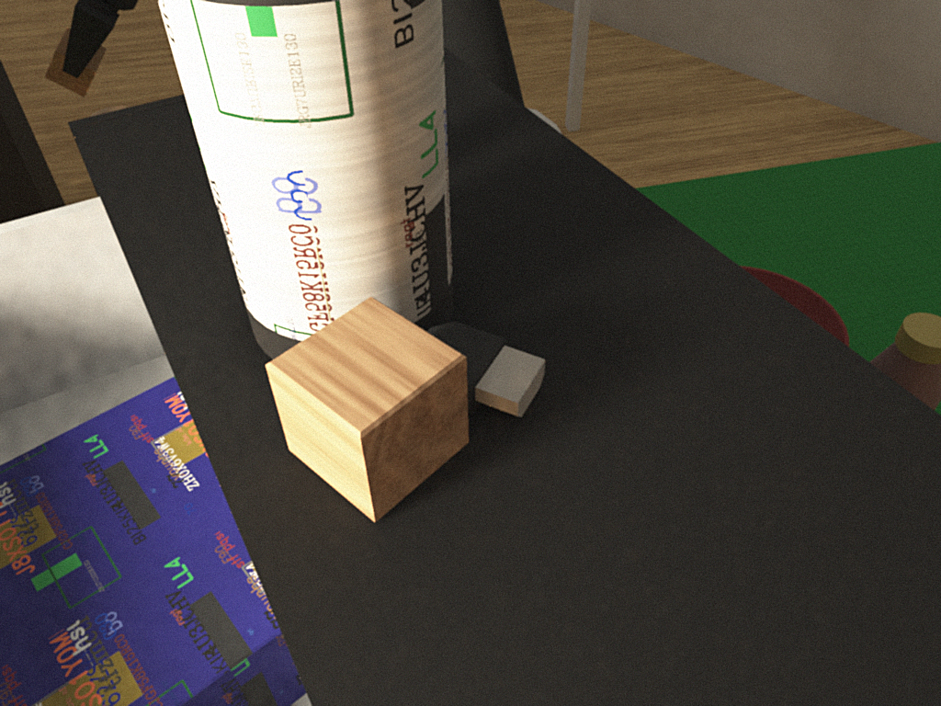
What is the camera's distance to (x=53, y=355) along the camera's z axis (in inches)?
15.88

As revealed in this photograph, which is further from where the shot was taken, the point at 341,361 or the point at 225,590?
the point at 225,590

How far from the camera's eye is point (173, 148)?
1.115 ft

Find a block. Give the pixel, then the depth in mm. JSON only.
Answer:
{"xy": [372, 404], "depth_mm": 182}

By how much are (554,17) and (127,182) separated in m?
3.483

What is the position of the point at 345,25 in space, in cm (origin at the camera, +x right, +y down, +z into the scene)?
(-2.7, -7.0, 16.6)

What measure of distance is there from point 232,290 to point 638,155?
249.9 cm

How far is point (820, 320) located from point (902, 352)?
0.588ft

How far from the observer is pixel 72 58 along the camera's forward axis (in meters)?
0.768

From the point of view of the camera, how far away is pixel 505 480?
21.0 cm

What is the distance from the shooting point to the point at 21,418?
15.96 inches

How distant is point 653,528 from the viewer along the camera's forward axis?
0.651 ft

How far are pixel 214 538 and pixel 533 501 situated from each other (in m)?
0.145

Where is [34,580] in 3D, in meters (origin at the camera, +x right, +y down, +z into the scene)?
(-0.158, 0.082, 0.279)

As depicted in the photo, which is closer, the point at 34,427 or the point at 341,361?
the point at 341,361

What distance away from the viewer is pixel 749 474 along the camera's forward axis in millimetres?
210

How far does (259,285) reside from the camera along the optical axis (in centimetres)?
22.0

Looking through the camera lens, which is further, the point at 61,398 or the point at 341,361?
the point at 61,398
